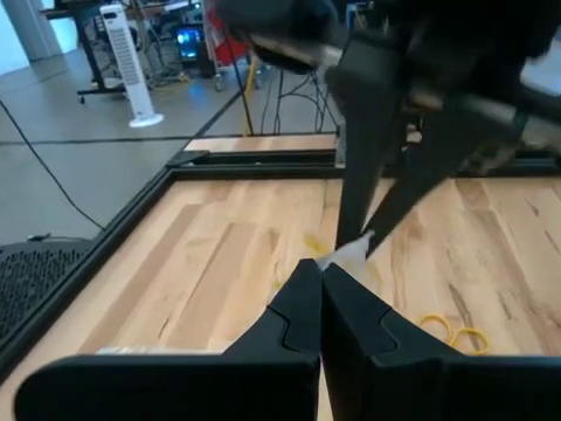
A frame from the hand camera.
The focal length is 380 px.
How far does the camera sit from the point at (x=497, y=123) in cm?
13.1 cm
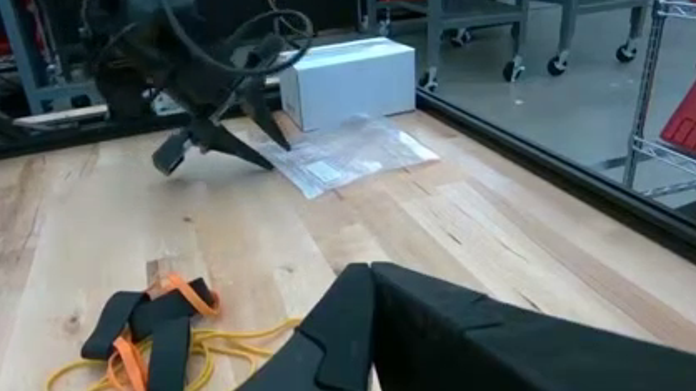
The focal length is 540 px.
How far does the camera sit from the point at (x=102, y=253) in cm?
42.8 cm
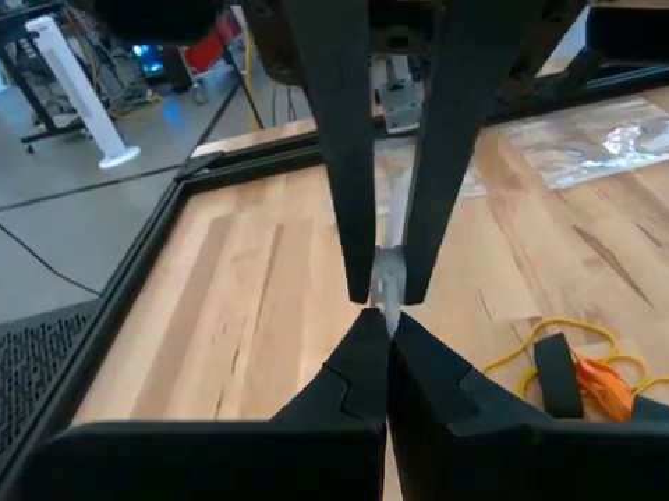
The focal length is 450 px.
How far does the camera sit from the point at (x=470, y=131) in cm?
9.2 cm
